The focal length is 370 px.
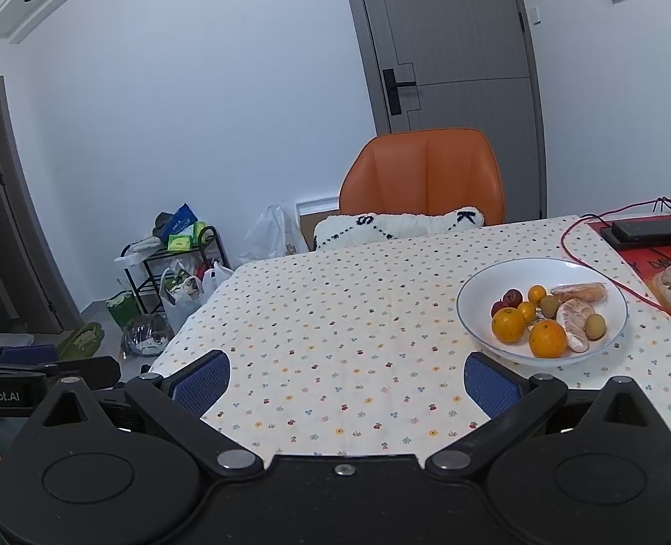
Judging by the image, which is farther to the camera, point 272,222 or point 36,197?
point 36,197

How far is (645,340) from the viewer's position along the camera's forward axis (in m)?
0.300

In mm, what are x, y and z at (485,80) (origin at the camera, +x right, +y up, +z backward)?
(740, 952, -1535)

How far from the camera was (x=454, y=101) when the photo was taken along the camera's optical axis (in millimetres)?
1608

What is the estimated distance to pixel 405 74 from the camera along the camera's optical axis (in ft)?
5.167

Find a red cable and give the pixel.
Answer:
[563,242]

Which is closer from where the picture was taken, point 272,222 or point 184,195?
point 272,222

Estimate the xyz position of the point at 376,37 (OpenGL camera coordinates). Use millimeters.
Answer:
(192, 1134, -1503)

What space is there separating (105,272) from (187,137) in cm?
122.9

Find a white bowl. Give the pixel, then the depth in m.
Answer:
(482, 286), 0.437 m

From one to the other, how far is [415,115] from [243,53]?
937 mm

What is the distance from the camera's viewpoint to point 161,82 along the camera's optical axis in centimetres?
168.3

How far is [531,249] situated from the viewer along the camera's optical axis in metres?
0.542

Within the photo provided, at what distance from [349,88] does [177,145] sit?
100.5 centimetres

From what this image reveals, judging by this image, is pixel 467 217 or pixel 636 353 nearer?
pixel 636 353

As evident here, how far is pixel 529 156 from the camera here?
167.5 cm

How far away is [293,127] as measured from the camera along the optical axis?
5.778 feet

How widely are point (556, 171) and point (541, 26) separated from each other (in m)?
0.738

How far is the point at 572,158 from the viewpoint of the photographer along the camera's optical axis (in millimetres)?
1333
